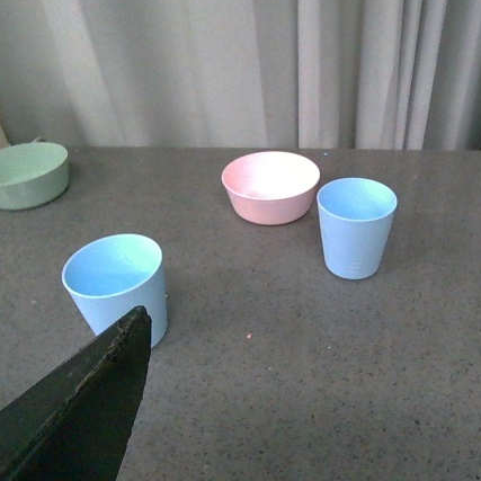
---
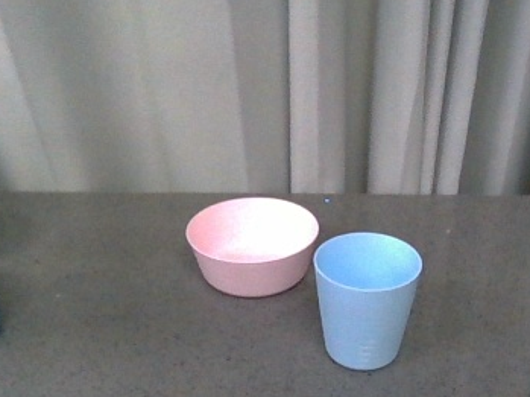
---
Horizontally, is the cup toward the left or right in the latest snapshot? right
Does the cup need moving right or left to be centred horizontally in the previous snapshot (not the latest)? left
